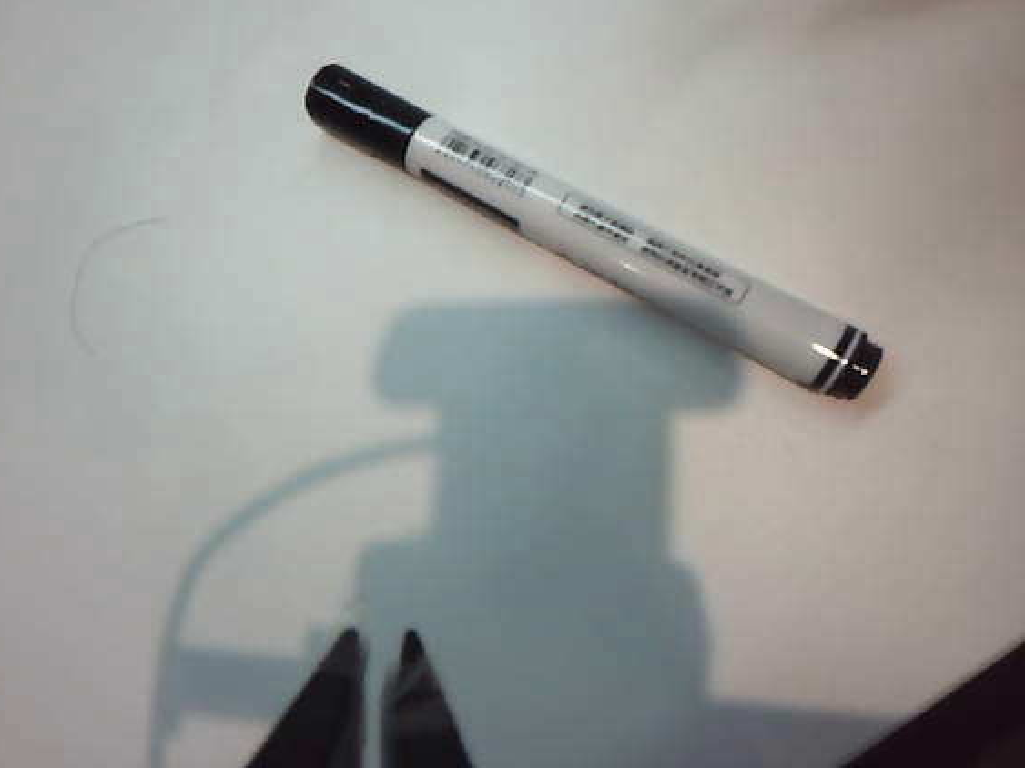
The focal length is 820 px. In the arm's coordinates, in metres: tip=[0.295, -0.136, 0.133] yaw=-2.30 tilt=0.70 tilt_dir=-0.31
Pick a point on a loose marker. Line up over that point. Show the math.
Loose marker: pixel (588, 230)
Going straight down, the gripper lands at: (561, 551)
Error right in the picture ~ 0.009 m
Error up in the picture ~ 0.071 m
Picture right, in the arm's axes = (cos(yaw), sin(yaw)) = (cos(-2.30), sin(-2.30)) = (-0.666, -0.746)
Picture up, in the arm's axes = (-sin(yaw), cos(yaw)) = (0.746, -0.666)
Move = error right * picture right + error up * picture up = 0.009 * (-0.666, -0.746) + 0.071 * (0.746, -0.666) = (0.047, -0.054) m
Target = tip + move = (0.295, -0.136) + (0.047, -0.054) = (0.342, -0.190) m
Length of the move = sqrt(0.047**2 + (-0.054)**2) = 0.072 m
Lined up already (within 0.02 m)? 0.072 >= 0.02, so no
